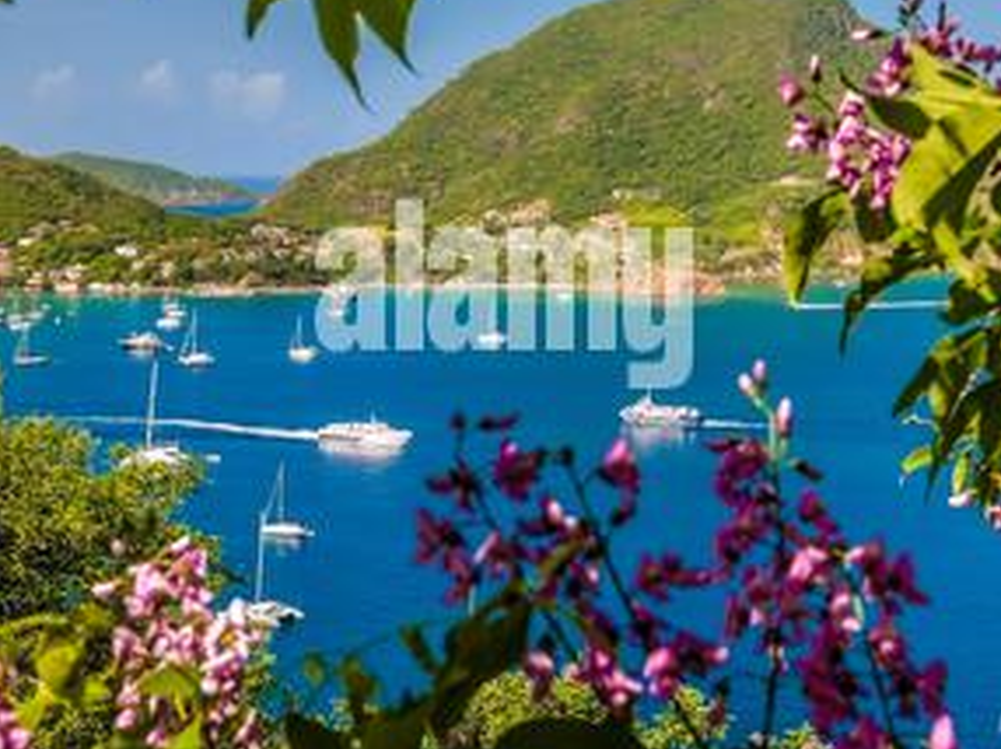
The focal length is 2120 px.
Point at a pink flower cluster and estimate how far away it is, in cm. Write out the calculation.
Position in the image: (754, 582)
Edges: (432, 484), (943, 694)
Apparent size = √((943 − 432)² + (694 − 484)²) = 552 px
Actual size ≈ 26.4 cm
Distance = focal length × actual size / apparent size = 2120 × 26.4 / 552 = 101.4 cm
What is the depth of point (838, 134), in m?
1.052
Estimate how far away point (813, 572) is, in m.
1.013
